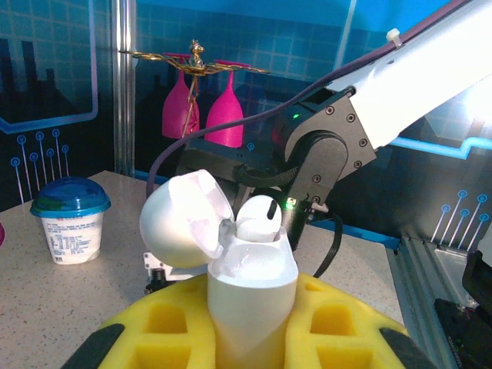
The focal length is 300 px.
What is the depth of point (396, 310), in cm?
45.0
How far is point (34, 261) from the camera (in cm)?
43.8
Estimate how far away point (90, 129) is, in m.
0.70
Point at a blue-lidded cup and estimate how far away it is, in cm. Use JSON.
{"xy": [71, 205], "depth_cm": 40.5}
